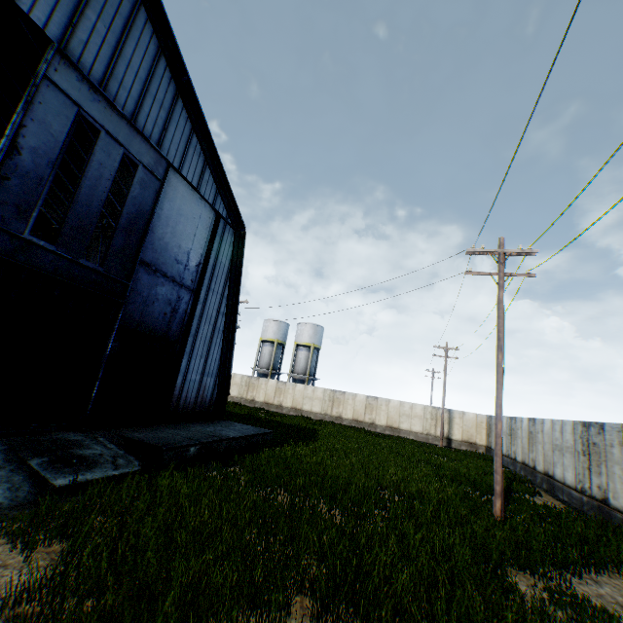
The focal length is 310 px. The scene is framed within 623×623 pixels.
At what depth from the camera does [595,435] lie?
493 inches

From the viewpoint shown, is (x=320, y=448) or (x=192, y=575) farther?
(x=320, y=448)

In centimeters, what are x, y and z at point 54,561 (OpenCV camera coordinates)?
(-383, 371, 463)

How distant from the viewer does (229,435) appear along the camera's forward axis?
13.4 meters

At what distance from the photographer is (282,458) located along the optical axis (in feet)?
39.9

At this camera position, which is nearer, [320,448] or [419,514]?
[419,514]

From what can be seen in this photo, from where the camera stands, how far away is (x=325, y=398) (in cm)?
3597

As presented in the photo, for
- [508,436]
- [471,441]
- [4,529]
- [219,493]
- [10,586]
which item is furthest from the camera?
[471,441]

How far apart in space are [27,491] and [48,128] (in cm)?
932

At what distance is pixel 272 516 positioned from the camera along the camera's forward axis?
22.3 feet

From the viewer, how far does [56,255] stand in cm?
924

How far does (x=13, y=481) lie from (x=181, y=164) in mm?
12397

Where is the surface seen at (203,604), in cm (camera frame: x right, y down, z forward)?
(-131, 357, 379)

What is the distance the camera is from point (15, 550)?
4723mm

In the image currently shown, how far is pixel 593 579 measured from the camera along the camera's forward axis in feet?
23.5

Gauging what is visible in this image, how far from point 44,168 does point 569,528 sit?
64.0 ft

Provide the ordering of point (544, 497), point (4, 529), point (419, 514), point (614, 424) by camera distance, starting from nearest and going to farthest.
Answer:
point (4, 529) < point (419, 514) < point (614, 424) < point (544, 497)

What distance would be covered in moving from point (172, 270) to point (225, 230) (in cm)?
452

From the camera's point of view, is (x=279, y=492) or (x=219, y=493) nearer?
(x=219, y=493)

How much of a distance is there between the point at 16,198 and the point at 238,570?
10240mm

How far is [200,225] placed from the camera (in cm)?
1520

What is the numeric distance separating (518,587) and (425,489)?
5.64m

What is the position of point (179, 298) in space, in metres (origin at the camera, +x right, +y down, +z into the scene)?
(-6.05, -0.60, 14.30)
